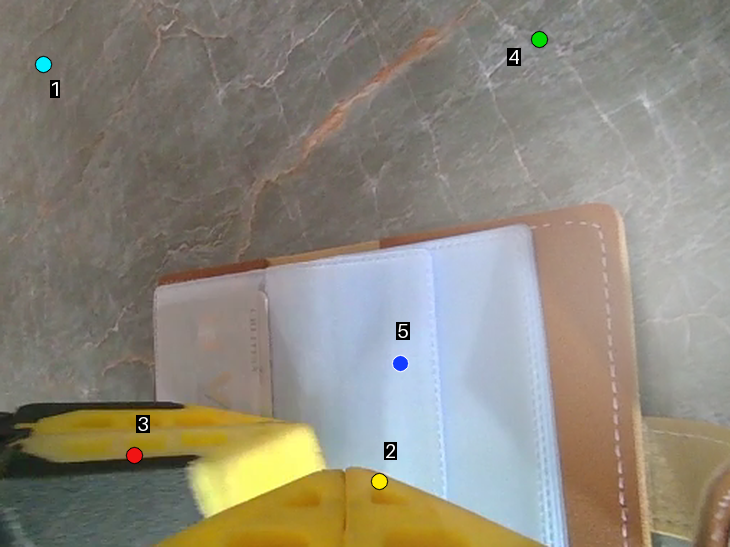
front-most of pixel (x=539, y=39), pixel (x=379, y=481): pixel (x=379, y=481)
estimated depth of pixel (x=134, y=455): 108 mm
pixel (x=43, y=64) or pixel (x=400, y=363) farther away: pixel (x=43, y=64)
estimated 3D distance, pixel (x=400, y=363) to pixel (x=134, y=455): 61 mm
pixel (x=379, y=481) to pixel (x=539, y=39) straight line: 100 mm
